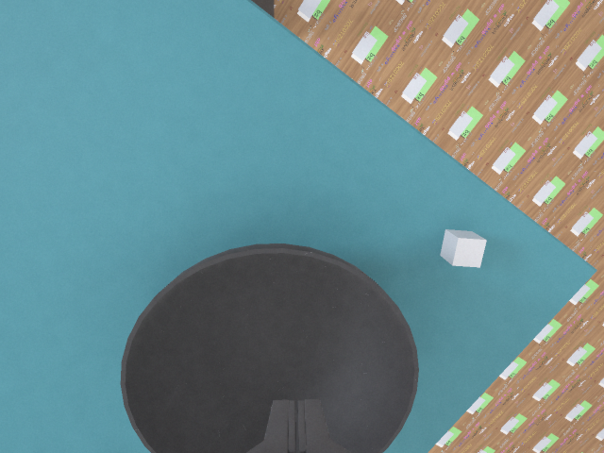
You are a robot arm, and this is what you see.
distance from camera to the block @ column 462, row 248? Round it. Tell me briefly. Depth: 29 centimeters.
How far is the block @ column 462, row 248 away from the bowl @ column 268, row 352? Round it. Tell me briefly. Roughly 18 centimeters.
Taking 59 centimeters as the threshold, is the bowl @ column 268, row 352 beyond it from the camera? No
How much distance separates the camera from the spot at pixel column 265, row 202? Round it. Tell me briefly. I'd say 29 centimeters.
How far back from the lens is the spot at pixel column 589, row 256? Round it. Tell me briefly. About 129 centimeters from the camera.
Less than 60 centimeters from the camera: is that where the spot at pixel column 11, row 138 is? Yes
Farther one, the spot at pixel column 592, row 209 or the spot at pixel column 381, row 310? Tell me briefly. Looks like the spot at pixel column 592, row 209.
